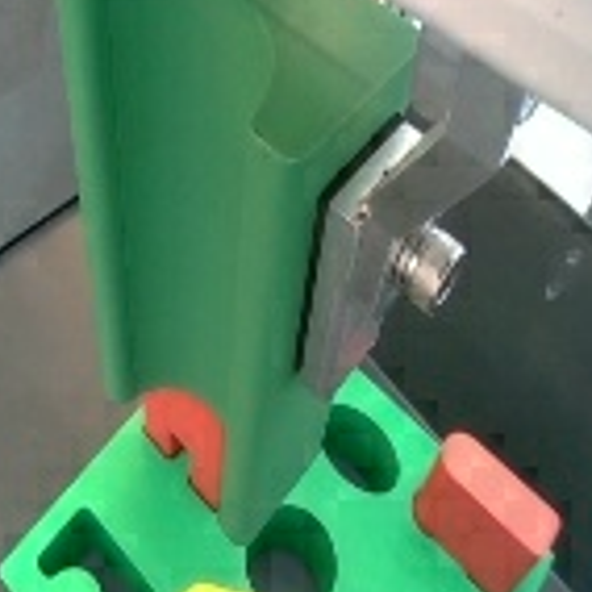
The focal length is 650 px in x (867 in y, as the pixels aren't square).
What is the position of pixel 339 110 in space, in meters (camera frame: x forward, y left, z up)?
(0.114, -0.007, 0.023)

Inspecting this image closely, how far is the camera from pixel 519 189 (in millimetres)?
410

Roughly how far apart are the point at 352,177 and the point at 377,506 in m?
0.30

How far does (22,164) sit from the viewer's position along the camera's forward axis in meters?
0.51

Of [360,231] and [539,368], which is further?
[539,368]

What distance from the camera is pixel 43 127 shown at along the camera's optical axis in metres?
0.53

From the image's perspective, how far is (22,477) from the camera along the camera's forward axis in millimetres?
416

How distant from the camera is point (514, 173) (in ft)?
1.34

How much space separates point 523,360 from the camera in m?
0.43

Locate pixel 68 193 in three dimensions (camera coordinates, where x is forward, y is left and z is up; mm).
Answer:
(536, 192, 66)

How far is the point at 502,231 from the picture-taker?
0.42 m

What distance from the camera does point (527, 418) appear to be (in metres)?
0.44

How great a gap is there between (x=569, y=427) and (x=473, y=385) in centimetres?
6.3

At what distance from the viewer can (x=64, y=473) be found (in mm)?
423

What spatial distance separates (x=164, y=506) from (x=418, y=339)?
208 mm

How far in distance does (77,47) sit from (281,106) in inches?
1.94

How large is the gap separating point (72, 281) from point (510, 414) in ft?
1.07

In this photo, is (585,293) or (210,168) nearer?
(210,168)

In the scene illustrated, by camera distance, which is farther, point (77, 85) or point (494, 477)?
point (494, 477)

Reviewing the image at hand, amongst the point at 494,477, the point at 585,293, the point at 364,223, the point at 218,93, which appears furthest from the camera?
the point at 585,293

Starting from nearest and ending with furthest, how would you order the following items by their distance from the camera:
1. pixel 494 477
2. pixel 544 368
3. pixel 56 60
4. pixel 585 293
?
pixel 494 477 → pixel 585 293 → pixel 544 368 → pixel 56 60

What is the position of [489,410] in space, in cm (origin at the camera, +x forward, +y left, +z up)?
(45.7, -12.8, -5.8)

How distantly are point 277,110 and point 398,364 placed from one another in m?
0.40
